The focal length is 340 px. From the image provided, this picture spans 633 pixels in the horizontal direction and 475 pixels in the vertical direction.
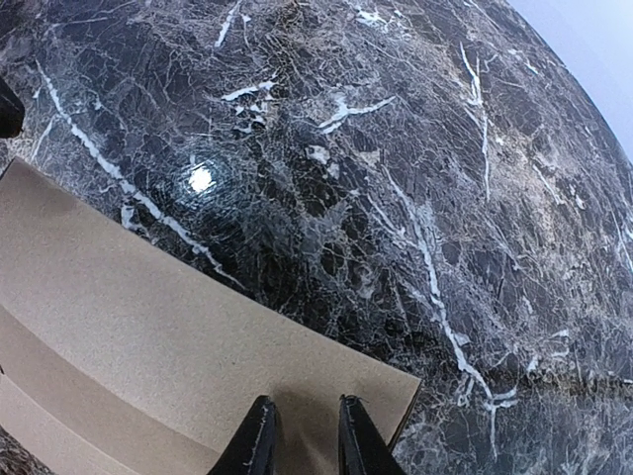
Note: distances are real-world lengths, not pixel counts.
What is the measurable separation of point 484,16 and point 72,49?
0.426m

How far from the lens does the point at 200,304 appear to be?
0.099m

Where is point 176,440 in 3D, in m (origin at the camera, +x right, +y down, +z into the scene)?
(-0.042, 0.064, 0.089)

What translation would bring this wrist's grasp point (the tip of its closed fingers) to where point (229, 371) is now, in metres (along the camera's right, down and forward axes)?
(-0.024, -0.012, 0.002)

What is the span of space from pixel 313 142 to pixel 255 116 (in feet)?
0.142

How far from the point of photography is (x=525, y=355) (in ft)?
0.682

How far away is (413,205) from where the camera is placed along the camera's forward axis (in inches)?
8.68

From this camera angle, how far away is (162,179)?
7.87 inches

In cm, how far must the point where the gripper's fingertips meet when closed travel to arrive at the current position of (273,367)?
1.7

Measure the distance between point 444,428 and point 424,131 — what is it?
213mm

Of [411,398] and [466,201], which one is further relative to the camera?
[466,201]

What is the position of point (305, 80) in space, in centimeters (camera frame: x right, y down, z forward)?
(-0.2, -11.6, 23.2)

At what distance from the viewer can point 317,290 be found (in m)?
0.198

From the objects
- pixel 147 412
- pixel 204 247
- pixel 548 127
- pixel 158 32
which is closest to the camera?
pixel 147 412

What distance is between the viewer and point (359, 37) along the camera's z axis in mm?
252

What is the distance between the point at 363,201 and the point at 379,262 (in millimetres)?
41

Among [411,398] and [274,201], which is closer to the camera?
[411,398]

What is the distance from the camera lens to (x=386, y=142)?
229mm

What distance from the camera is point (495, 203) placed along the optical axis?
0.232m

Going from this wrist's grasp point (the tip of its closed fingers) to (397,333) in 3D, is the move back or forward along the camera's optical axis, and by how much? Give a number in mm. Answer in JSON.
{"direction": "forward", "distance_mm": 105}

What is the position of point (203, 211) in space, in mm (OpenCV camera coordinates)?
(-63, -16, 199)

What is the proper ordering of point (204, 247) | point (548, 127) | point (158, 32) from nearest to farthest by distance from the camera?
point (204, 247) < point (158, 32) < point (548, 127)

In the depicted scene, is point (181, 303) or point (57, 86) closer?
point (181, 303)

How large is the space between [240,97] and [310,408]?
20.2cm

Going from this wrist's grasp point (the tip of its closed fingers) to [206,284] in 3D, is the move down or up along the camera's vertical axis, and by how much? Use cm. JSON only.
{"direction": "up", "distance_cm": 3.8}

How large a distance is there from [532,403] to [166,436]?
253 millimetres

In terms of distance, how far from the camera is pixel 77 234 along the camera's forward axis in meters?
0.097
